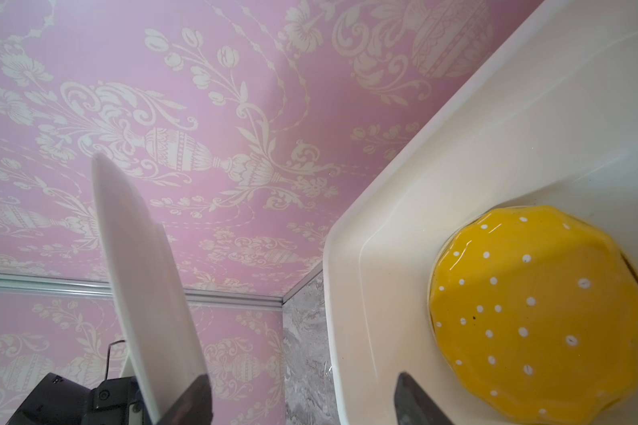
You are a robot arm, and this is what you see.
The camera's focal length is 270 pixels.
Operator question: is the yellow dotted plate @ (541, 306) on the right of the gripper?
yes

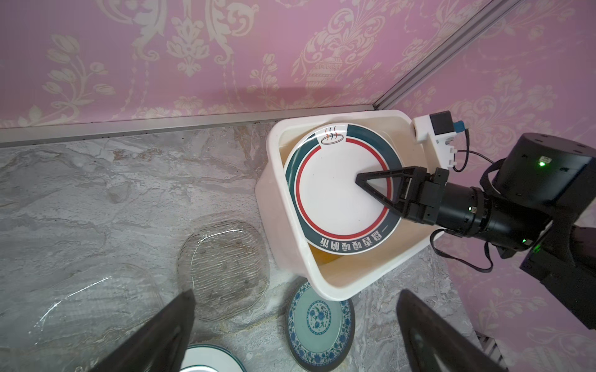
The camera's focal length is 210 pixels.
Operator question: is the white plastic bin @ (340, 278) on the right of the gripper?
yes

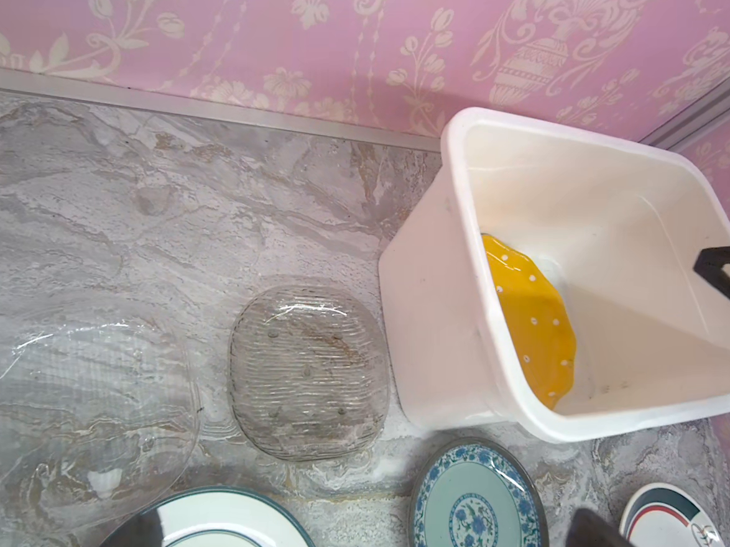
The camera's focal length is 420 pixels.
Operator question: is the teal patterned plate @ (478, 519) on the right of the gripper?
yes

